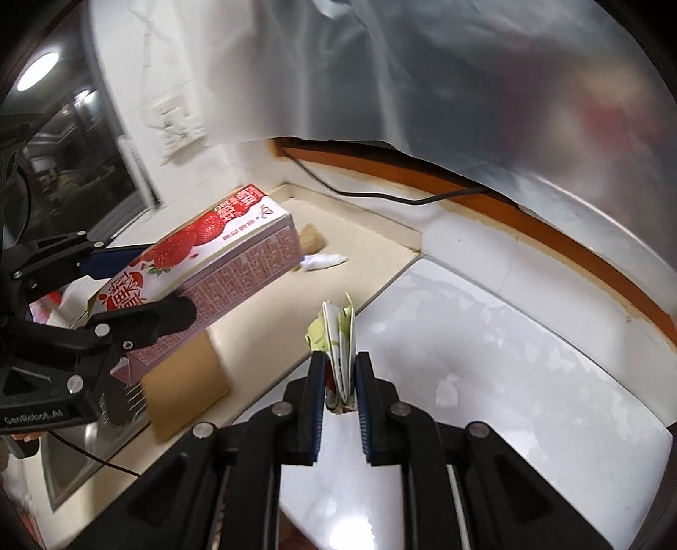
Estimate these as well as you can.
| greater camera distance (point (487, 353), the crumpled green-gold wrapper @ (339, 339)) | point (487, 353) |
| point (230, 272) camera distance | 11.6 cm |
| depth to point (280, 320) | 38.4 cm |
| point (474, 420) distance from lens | 23.8 cm |
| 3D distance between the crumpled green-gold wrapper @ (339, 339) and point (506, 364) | 26.4 cm |
